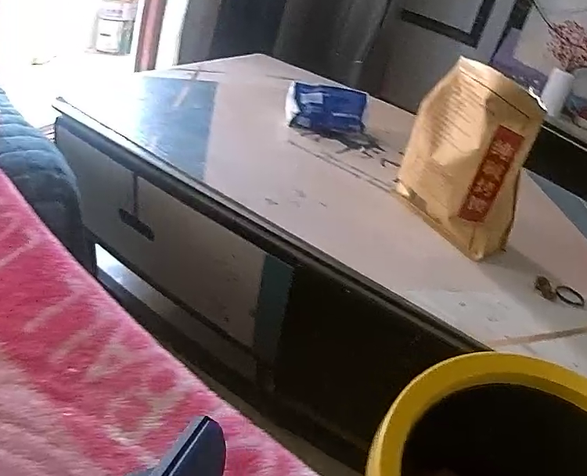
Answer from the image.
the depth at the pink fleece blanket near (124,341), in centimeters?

approx. 25.3 cm

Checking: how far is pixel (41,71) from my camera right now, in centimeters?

approx. 226.8 cm

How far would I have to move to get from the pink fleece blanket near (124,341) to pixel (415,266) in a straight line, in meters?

approx. 0.441 m

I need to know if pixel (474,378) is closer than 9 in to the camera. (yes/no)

no

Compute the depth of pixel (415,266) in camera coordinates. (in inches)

approx. 24.1 in

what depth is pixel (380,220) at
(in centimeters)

approx. 69.4 cm

